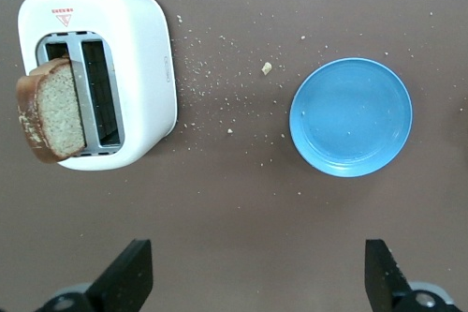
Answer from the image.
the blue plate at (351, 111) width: 198 mm
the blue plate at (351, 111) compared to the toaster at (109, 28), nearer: The toaster
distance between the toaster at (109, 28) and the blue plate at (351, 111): 373 mm
